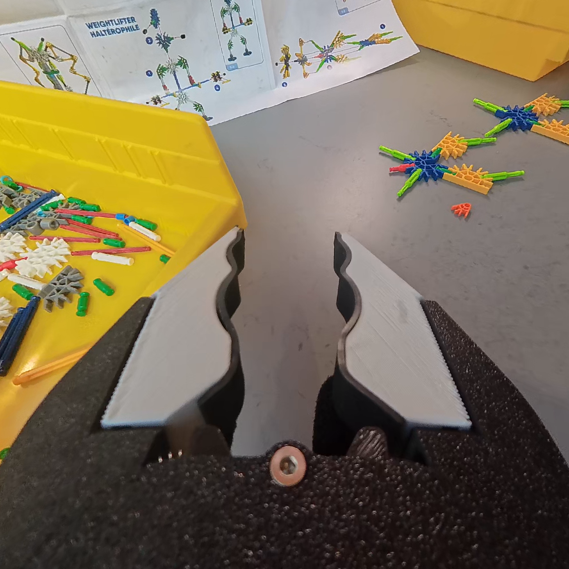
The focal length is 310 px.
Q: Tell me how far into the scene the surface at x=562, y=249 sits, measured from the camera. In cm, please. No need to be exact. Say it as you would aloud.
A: twenty-two centimetres
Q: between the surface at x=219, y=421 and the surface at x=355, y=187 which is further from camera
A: the surface at x=355, y=187
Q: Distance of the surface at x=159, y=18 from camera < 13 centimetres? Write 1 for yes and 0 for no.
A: 0
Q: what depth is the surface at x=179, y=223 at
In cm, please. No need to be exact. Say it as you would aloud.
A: twenty-five centimetres
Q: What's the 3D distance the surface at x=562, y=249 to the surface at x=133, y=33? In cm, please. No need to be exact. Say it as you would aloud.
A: forty-two centimetres
